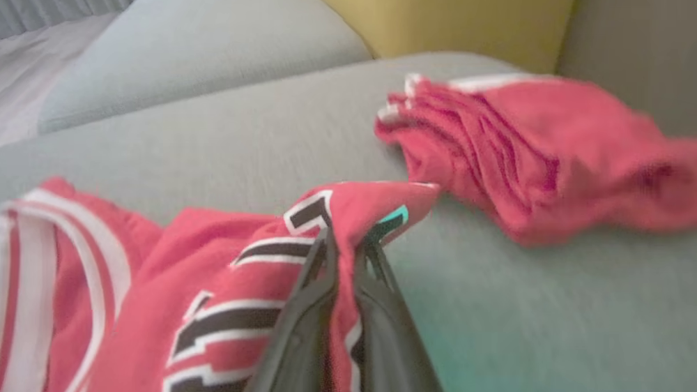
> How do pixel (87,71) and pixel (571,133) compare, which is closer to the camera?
I'd say pixel (571,133).
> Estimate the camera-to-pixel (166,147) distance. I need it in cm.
The depth is 28.1 cm.
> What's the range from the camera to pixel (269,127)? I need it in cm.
Pixel (269,127) sits about 29.3 cm away.
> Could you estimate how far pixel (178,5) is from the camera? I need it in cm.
The camera is 80.3 cm from pixel (178,5).
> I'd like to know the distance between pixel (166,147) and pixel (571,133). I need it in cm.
It comes to 29.3 cm.
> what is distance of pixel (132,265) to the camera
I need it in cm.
Somewhere near 13.8 cm.
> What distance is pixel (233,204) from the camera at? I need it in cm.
It's roughly 21.8 cm from the lens.
